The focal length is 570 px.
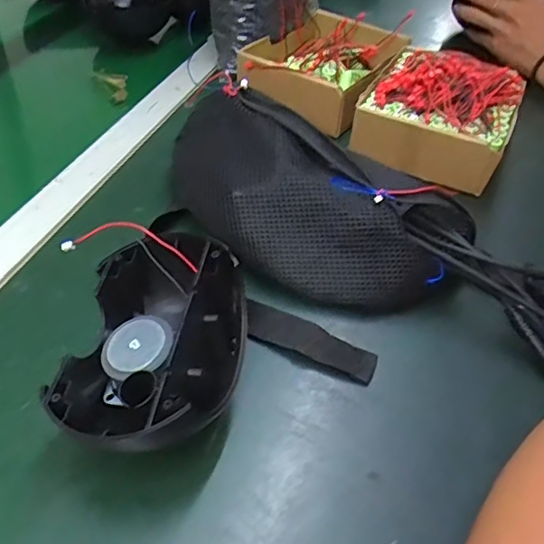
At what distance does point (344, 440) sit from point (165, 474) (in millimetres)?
110

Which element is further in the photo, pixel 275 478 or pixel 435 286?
pixel 435 286

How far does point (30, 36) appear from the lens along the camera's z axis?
851 mm

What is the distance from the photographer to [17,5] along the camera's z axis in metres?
0.889

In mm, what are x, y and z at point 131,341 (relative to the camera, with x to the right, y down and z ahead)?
(-82, 40, 331)

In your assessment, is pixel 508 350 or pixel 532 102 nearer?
pixel 508 350

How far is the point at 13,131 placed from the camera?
1.009m

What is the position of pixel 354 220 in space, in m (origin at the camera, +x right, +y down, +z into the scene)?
(0.061, -0.038, 0.418)

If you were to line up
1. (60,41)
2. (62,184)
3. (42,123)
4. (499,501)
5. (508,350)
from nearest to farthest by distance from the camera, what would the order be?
(499,501) → (508,350) → (62,184) → (60,41) → (42,123)

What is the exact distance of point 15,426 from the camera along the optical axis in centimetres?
33.9

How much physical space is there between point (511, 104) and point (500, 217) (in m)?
0.103

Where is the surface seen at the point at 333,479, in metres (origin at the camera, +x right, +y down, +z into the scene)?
(0.036, 0.122, 0.334)

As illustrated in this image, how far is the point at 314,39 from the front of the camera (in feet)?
2.079

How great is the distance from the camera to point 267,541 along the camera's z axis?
305 mm

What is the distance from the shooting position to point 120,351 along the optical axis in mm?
330

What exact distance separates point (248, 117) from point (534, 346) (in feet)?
0.916

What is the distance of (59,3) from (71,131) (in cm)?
25.4

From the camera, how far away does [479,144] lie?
1.596 feet

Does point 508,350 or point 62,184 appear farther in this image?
point 62,184

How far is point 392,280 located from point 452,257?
0.047 metres

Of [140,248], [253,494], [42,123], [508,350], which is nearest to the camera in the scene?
[253,494]

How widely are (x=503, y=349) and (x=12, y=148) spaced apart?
924 mm

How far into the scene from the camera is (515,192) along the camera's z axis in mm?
532
